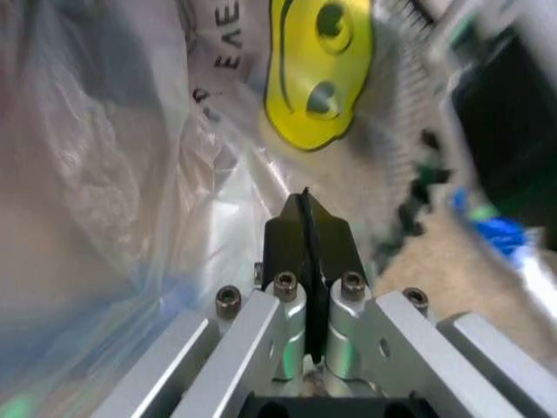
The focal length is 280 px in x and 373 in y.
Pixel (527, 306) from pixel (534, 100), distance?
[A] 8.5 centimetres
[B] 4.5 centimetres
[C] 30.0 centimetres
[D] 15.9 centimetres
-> C
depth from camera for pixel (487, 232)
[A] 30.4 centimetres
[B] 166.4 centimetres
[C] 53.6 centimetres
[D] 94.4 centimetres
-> C
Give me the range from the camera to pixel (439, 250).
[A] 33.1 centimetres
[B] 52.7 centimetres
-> B
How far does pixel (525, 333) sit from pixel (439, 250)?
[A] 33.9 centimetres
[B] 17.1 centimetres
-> B
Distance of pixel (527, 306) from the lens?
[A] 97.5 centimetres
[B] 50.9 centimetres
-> B
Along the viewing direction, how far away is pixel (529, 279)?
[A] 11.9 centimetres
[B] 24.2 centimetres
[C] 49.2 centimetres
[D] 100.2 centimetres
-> C
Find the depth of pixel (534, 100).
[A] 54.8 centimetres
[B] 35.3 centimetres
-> A
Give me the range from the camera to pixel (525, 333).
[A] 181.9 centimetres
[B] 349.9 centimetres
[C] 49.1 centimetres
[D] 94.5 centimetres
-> C
